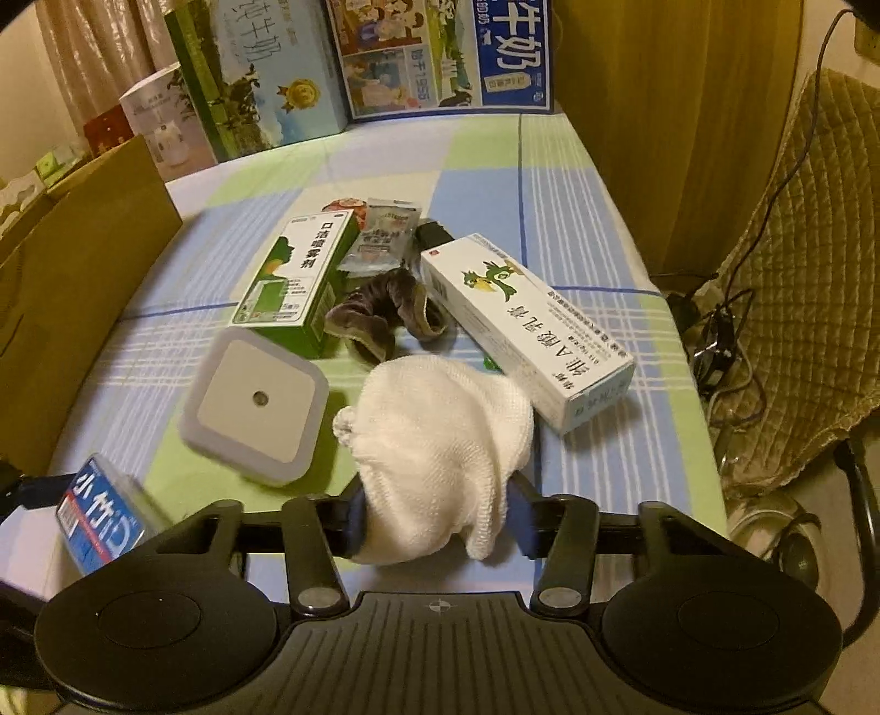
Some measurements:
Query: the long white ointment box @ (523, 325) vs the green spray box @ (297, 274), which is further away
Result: The green spray box.
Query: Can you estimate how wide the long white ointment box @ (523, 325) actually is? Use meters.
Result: 0.045 meters.
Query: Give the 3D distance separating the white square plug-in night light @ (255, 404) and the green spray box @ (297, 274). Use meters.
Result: 0.103 meters.
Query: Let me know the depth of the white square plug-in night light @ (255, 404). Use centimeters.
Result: 17.4 centimeters.
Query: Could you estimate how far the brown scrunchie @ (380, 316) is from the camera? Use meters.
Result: 0.218 meters.
